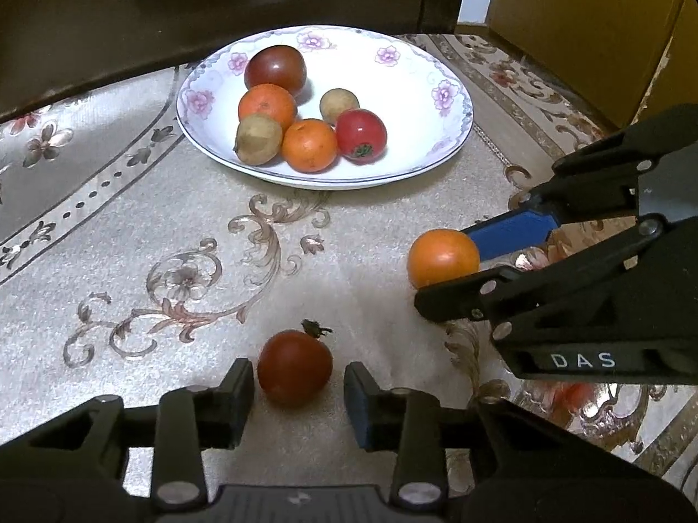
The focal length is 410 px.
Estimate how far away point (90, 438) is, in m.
0.07
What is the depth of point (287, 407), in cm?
15.9
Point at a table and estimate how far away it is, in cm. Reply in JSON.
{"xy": [129, 235], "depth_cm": 20.7}
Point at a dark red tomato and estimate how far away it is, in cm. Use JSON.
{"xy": [295, 368], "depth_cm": 14.3}
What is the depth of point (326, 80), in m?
0.28
